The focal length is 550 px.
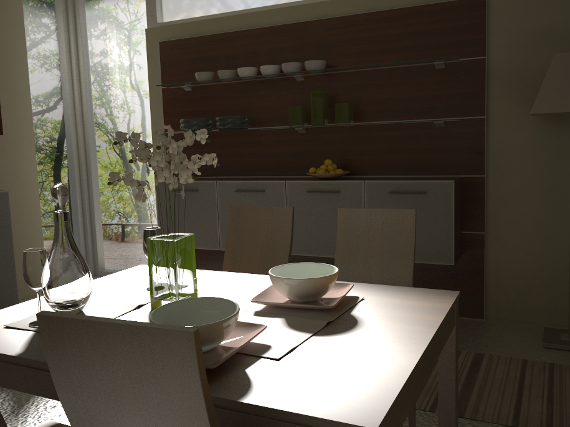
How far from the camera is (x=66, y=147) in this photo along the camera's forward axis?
5.51m

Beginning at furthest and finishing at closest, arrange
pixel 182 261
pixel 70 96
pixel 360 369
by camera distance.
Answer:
pixel 70 96
pixel 182 261
pixel 360 369

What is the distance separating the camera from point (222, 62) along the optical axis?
183 inches

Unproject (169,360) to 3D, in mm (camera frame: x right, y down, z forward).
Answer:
(-202, 256, 964)

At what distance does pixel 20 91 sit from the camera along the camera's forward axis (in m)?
4.89

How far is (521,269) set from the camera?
12.7 ft

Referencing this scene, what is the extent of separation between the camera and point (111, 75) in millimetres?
5397

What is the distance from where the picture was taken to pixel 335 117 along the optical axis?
4.07m

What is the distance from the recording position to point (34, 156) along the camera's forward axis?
5042 millimetres

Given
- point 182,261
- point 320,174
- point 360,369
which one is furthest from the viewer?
point 320,174

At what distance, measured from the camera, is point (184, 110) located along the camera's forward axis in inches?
192

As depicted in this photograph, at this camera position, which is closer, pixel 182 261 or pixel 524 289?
pixel 182 261

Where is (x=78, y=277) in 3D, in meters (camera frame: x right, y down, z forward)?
(-0.66, 0.21, 1.76)

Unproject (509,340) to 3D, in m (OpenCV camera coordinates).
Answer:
(1.45, 0.82, 3.58)

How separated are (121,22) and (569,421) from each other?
4824 millimetres

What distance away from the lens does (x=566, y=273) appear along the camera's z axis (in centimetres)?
375

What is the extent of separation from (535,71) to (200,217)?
2700mm

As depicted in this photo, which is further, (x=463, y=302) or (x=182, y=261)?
(x=463, y=302)

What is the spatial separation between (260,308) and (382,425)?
781 mm

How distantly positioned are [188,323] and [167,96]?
376cm

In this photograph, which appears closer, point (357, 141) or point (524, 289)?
point (524, 289)

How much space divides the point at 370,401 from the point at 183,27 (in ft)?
14.2

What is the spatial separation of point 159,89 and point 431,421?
3694mm
